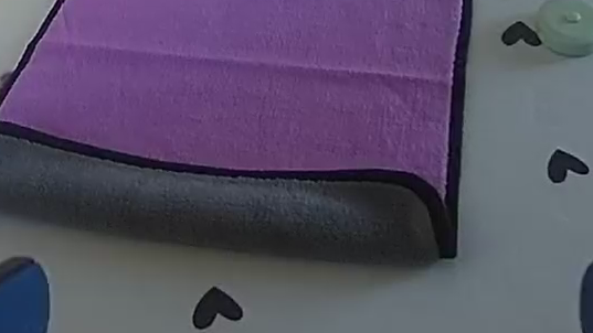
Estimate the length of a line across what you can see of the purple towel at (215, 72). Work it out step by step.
Physical size ~ 28.9 cm
Opposite edges: (22, 61), (460, 88)
Size in the image = sqrt((460 - 22)**2 + (88 - 61)**2) = 439 px
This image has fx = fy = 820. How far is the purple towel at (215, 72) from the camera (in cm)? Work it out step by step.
Depth = focal length * physical size / size in the image = 820 * 28.9 / 439 = 54.0 cm
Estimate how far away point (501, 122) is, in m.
0.486
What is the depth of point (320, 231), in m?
0.413
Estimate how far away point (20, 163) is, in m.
0.445
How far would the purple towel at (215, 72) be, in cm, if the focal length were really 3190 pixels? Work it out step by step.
Depth = focal length * physical size / size in the image = 3190 * 28.9 / 439 = 210.0 cm
